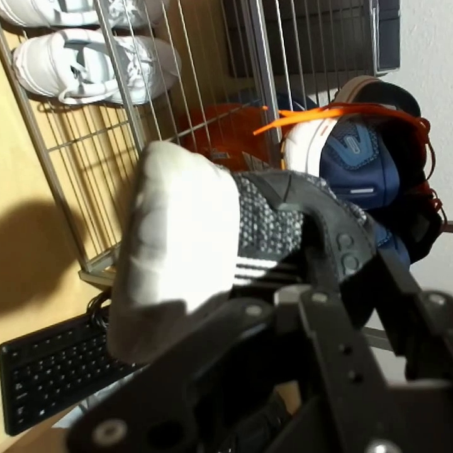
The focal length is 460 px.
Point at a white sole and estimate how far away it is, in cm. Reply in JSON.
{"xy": [177, 263], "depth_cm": 15.3}
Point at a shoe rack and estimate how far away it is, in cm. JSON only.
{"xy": [90, 137], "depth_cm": 75.9}
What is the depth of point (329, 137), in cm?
44.2
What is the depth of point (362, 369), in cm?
9.1
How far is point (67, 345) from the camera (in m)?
0.730
